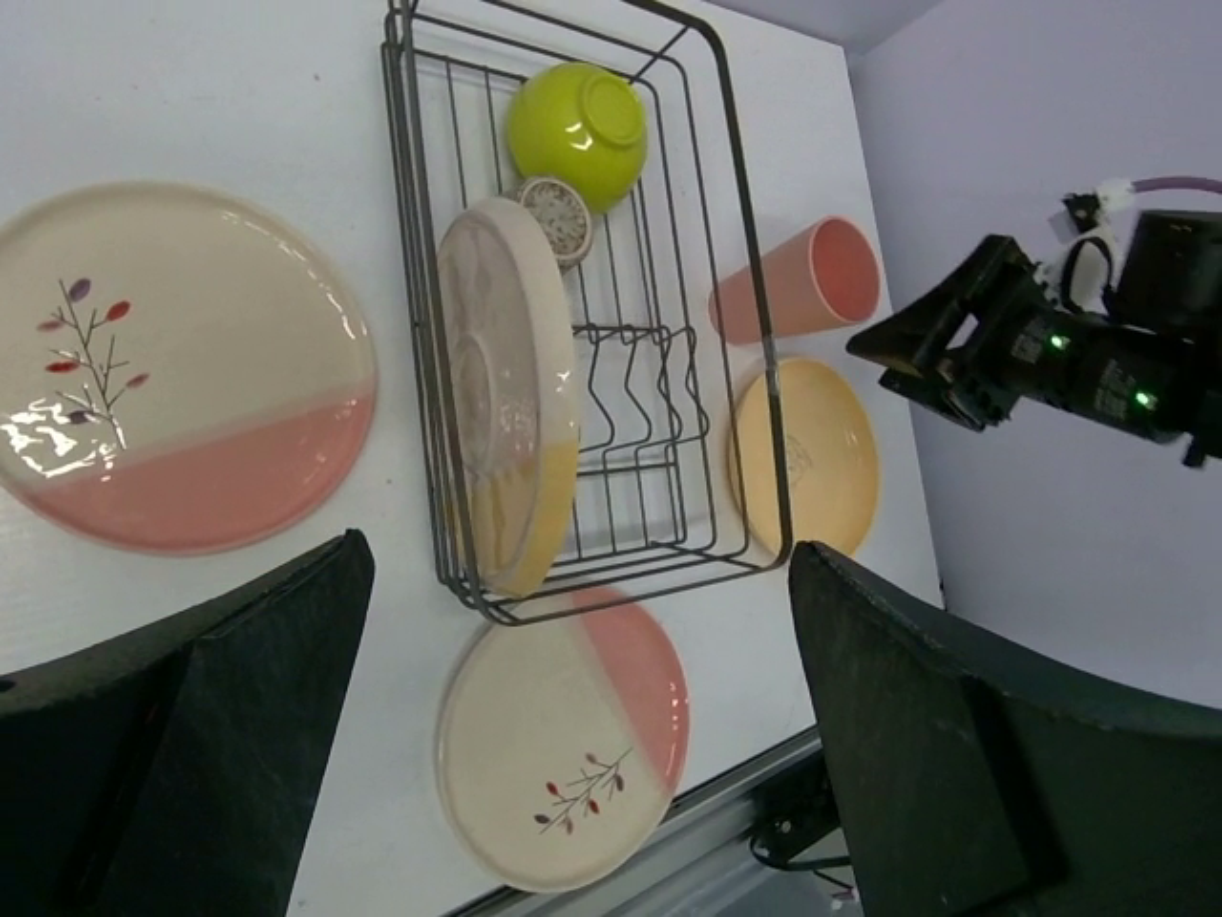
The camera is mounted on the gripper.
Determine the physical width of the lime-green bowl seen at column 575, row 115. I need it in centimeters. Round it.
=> Probably around 10 cm.
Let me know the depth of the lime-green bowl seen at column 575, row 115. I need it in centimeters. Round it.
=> 52 cm or so.
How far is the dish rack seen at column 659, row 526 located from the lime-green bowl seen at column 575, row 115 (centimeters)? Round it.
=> Roughly 31 cm.
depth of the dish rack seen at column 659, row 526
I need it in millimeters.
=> Somewhere near 612 mm.
